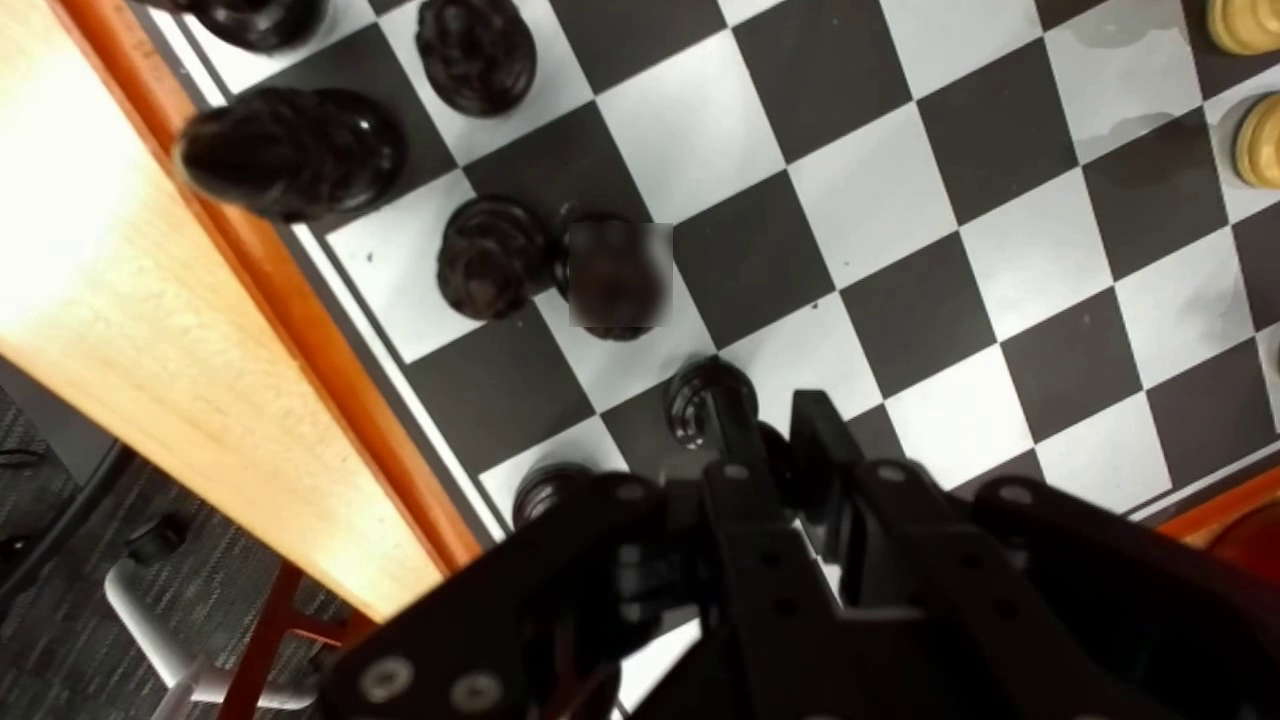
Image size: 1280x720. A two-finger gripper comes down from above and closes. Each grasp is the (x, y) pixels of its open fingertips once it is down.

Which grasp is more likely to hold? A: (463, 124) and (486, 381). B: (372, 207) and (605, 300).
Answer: A

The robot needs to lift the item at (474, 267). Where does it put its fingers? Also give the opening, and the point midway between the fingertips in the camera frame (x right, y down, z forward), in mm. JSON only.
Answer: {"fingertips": [[484, 332], [510, 184]], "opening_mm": 36, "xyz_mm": [-34, -24, 173]}

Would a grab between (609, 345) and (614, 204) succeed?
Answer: Yes

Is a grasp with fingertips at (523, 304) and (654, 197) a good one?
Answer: No

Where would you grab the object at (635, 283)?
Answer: [[605, 170], [613, 375]]

